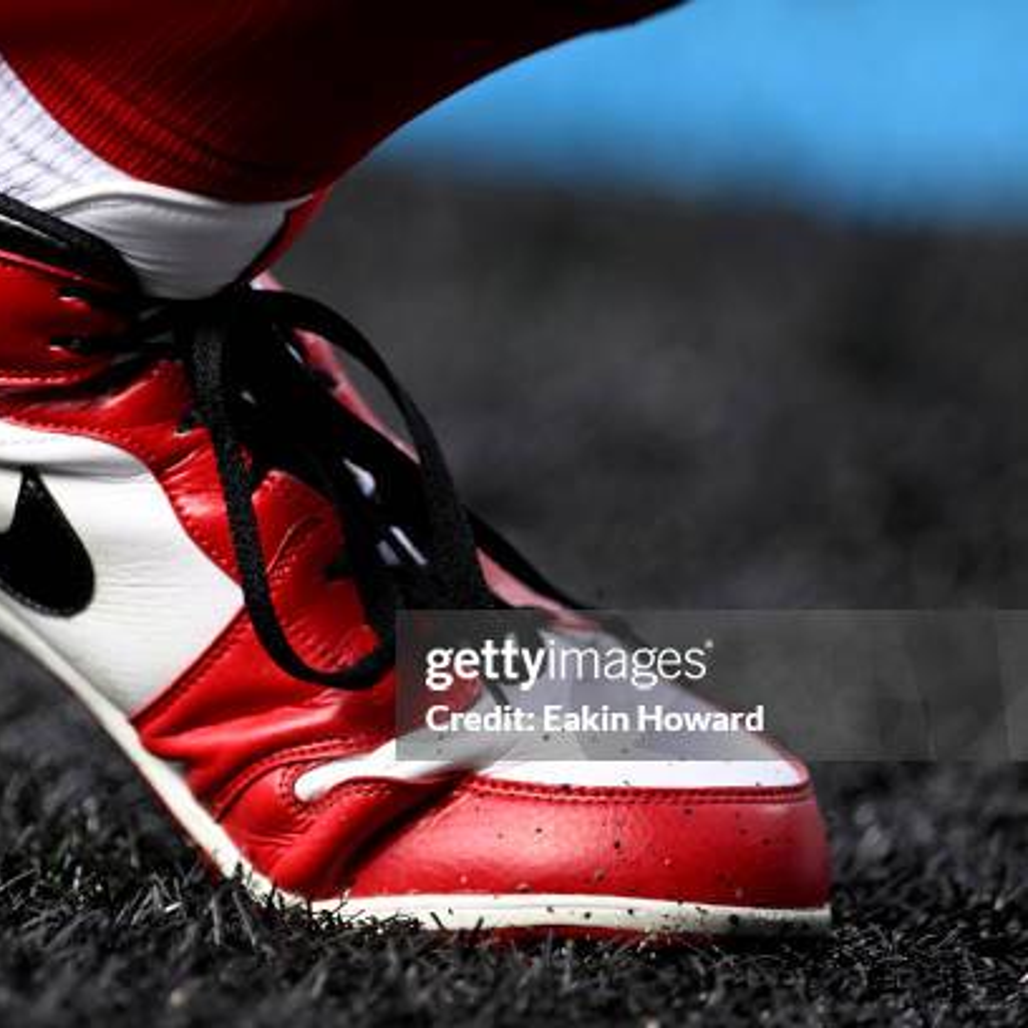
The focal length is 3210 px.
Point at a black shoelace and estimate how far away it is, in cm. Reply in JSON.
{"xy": [328, 459], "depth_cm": 70.1}
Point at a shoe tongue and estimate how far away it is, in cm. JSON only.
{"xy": [190, 235], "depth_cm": 66.5}
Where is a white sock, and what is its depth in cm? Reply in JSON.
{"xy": [64, 167], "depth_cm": 66.5}
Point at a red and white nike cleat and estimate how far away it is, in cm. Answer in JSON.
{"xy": [147, 525], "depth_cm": 69.3}
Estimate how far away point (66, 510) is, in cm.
69.7
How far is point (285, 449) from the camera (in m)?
0.696
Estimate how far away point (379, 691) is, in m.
0.681
